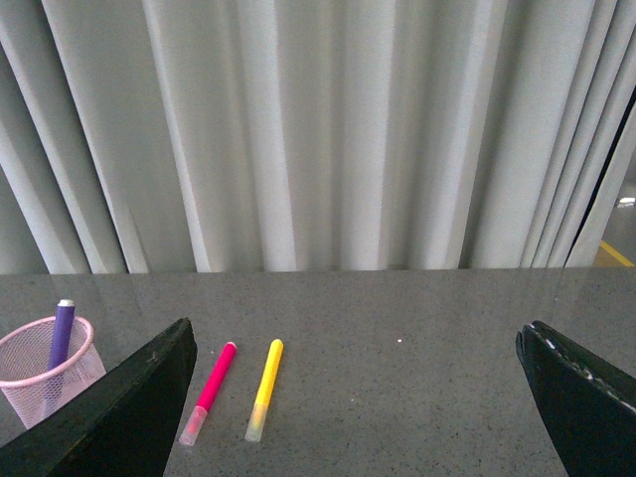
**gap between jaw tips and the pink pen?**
37.8 centimeters

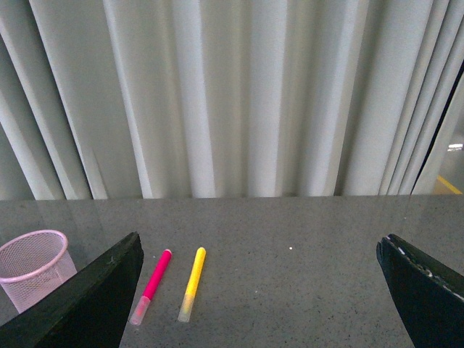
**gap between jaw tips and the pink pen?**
37.3 centimeters

